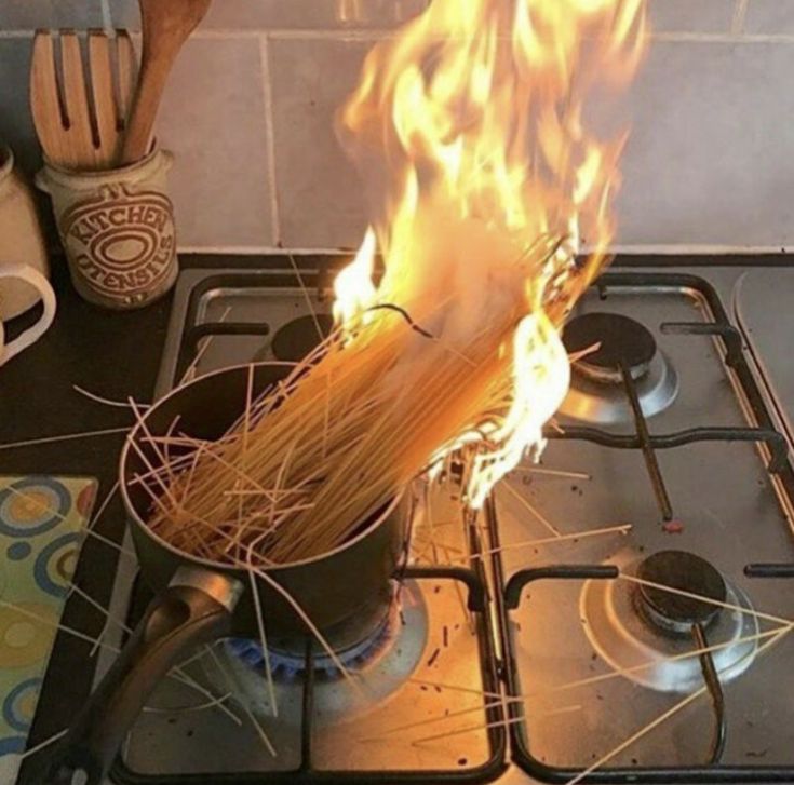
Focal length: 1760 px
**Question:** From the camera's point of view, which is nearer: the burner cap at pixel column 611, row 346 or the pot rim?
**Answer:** Between the burner cap at pixel column 611, row 346 and the pot rim, the one that comes first in depth is the pot rim.

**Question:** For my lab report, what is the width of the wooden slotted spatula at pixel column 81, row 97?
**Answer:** The span of the wooden slotted spatula at pixel column 81, row 97 from edge to edge is 6.2 centimeters.

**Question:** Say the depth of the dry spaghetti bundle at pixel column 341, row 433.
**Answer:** From the viewpoint of this photo, the dry spaghetti bundle at pixel column 341, row 433 is 97.1 centimeters away.

